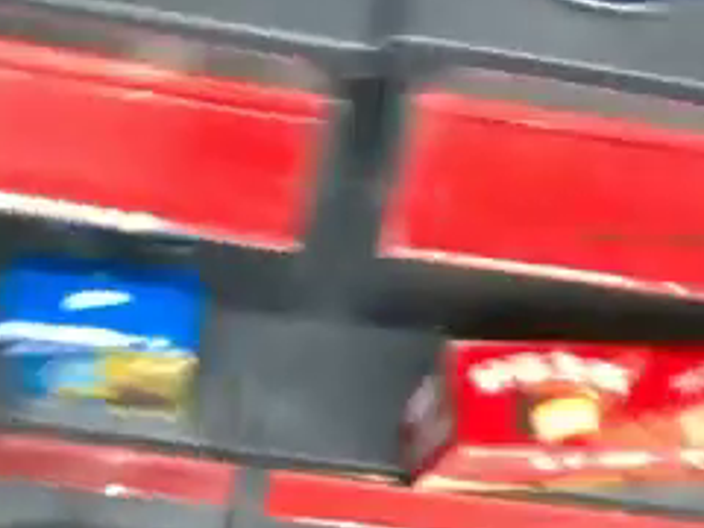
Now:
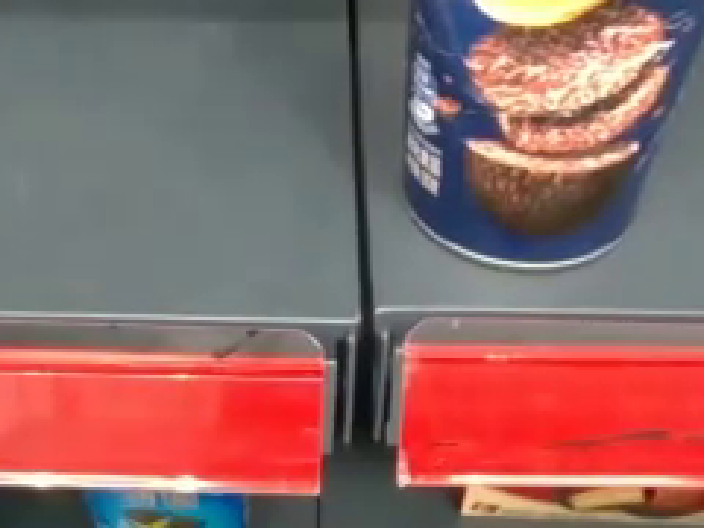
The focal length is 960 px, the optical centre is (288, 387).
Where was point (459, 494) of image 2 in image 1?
hidden
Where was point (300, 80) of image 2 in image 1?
out of view
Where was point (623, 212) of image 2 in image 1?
out of view
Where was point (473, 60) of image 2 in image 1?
out of view
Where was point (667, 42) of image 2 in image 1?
out of view
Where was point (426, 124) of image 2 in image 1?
out of view
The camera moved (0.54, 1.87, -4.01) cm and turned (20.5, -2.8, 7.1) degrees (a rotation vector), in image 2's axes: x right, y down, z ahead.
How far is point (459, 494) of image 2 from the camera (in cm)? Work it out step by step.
Same point in image 1: hidden, so can't triangulate
Estimated depth ~ 71.3 cm
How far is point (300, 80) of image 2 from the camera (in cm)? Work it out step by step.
Same point in image 1: out of view, so can't triangulate
Estimated depth ~ 31.6 cm
